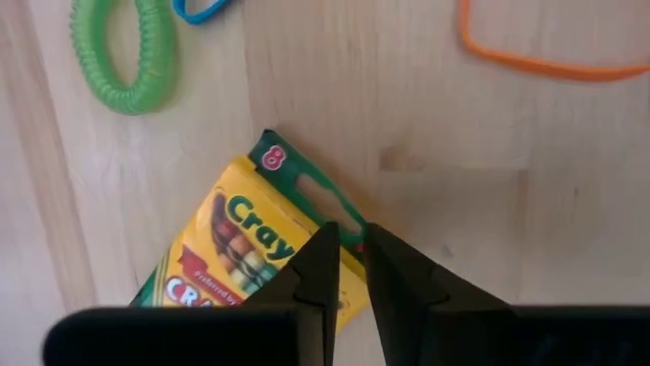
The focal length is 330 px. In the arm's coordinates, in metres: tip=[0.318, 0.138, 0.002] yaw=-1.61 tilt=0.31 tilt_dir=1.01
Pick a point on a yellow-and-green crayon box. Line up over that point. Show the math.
Yellow-and-green crayon box: pixel (254, 223)
Going straight down, the gripper lands at: (360, 227)
Gap right in the image ≈ -0.037 m
Gap up in the image ≈ 0.002 m
Image right, in the arm's axes = (cos(yaw), sin(yaw)) = (cos(-1.61), sin(-1.61)) = (-0.039, -0.999)
Image up, in the arm's axes = (-sin(yaw), cos(yaw)) = (0.999, -0.039)
Move = gap right * image right + gap up * image up = -0.037 * (-0.039, -0.999) + 0.002 * (0.999, -0.039) = (0.003, 0.037) m
Goal = tip + move = (0.318, 0.138) + (0.003, 0.037) = (0.321, 0.175) m
Length of the move = sqrt(0.003^2 + 0.037^2) = 0.037 m
Lined up to begin with (within 0.02 m)? 0.037 >= 0.02, so no
